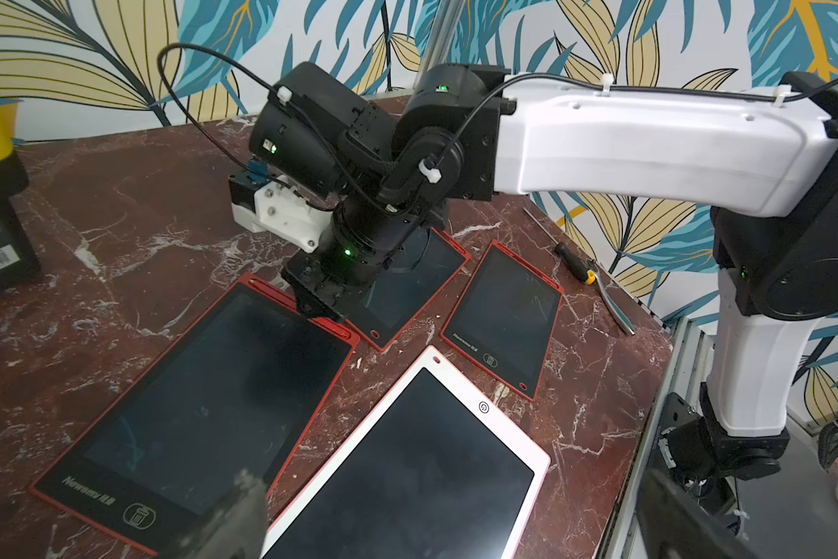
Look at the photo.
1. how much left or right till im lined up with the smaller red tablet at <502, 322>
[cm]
right 7.3 centimeters
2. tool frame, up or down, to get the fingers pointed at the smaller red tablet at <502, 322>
down
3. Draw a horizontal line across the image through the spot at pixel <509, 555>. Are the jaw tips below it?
no
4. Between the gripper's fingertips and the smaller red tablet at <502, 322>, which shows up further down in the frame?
the gripper's fingertips
